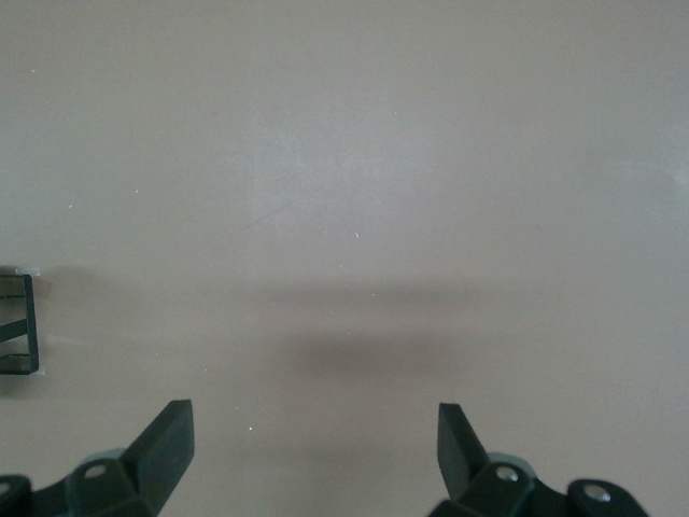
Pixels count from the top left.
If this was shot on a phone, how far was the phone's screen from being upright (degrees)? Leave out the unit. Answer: 84
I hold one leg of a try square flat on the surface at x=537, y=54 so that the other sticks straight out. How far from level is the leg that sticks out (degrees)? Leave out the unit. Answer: 90
